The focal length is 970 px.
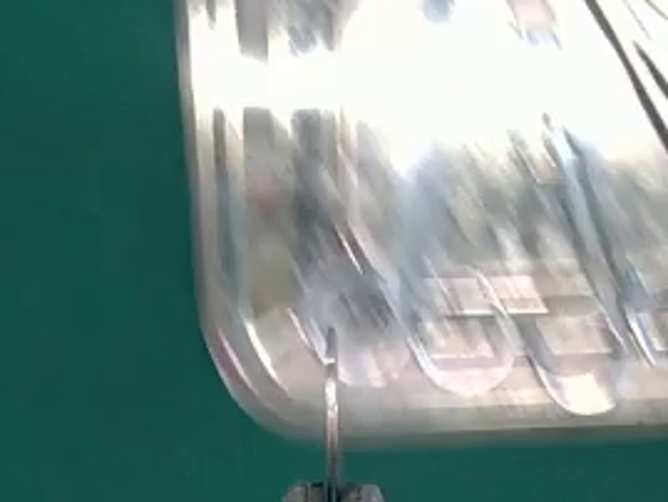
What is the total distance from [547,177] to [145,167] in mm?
106

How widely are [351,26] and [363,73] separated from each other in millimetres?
12

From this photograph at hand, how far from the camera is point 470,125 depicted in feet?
0.840

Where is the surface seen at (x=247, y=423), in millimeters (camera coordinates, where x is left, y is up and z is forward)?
(24, -48, 270)

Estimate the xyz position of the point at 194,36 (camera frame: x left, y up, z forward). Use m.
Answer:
(0.035, 0.054, 0.255)

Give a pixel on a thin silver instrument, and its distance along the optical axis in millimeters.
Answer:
[331,416], 268 millimeters

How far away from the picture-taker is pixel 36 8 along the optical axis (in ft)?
0.842

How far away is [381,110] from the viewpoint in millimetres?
256

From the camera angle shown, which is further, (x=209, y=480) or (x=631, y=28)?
(x=209, y=480)

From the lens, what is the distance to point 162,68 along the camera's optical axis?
0.845ft

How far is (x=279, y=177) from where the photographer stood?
0.851 feet

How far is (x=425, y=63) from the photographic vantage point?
0.834 feet

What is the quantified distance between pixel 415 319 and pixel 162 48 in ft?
0.317

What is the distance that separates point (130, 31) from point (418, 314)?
4.13 inches

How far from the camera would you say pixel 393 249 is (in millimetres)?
261

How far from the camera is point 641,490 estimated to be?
10.59 inches
